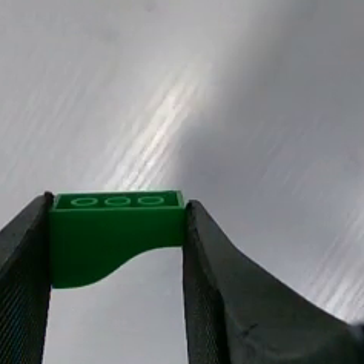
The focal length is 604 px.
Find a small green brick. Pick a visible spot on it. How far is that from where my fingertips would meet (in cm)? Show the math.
Where the fingertips would meet: at (118, 210), depth ≈ 14.9 cm
Small green brick: at (115, 235), depth ≈ 13.6 cm
Ahead = object depth - fingertip depth = 13.6 - 14.9 = -1.3 cm
Right of the fingertips ≈ 0.0 cm
Down from the fingertips ≈ 0.4 cm
Distance = √(ahead² + right² + down²) = √((-1.3)² + 0.0² + 0.4²) = 1.4 cm
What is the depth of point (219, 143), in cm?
28.3
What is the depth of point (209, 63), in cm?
28.1
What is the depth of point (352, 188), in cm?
27.6
